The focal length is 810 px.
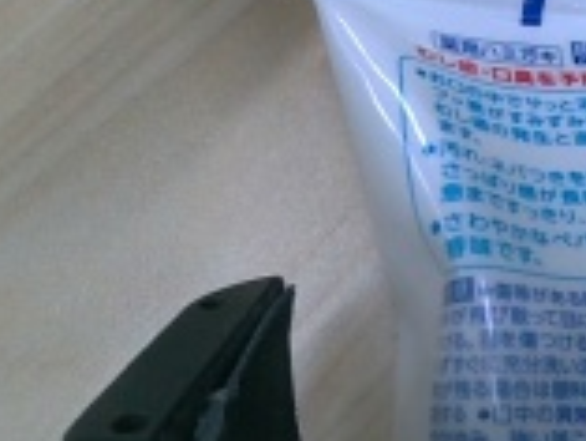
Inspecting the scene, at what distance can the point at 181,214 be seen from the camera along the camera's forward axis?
134 mm

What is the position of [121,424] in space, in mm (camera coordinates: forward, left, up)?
(71, 14, -17)

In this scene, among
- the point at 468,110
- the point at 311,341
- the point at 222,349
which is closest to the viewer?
the point at 222,349

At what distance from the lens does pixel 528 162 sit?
4.08 inches

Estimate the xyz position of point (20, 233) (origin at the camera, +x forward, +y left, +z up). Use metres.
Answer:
(0.137, 0.041, -0.002)

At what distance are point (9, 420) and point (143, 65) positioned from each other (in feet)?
0.192

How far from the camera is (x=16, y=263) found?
13.7 centimetres

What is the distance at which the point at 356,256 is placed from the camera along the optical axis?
128 millimetres

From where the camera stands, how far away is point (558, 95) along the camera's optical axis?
0.110m

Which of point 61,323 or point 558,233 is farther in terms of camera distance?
point 61,323

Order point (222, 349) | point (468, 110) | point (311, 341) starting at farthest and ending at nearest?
point (311, 341)
point (468, 110)
point (222, 349)

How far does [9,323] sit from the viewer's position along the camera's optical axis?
135mm

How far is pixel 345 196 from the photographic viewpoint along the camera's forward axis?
0.425 ft

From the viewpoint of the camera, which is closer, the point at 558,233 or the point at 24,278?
the point at 558,233

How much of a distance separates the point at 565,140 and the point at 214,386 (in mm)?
58

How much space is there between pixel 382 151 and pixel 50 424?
2.63 inches

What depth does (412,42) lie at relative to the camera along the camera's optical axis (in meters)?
0.113

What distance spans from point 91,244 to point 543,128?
72 millimetres

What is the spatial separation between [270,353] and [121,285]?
0.047 meters

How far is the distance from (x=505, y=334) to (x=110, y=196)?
7.1 cm

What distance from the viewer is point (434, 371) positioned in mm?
94

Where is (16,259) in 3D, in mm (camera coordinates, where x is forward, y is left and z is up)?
(137, 41, -6)

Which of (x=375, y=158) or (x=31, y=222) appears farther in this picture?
(x=31, y=222)
